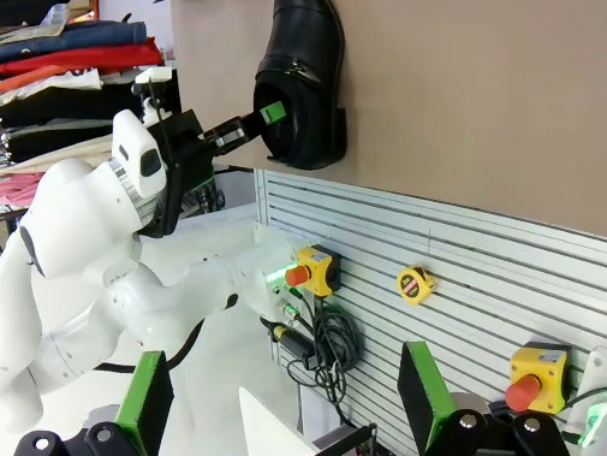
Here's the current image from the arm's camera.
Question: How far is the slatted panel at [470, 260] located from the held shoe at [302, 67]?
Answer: 36.1 centimetres

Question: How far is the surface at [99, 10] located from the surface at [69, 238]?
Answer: 650.9 centimetres

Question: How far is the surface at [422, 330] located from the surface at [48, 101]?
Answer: 158.9 centimetres

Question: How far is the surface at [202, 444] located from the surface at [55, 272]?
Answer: 207.3 centimetres

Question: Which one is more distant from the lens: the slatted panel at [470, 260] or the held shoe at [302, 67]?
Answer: the slatted panel

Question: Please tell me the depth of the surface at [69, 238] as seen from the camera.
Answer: 41.4 centimetres

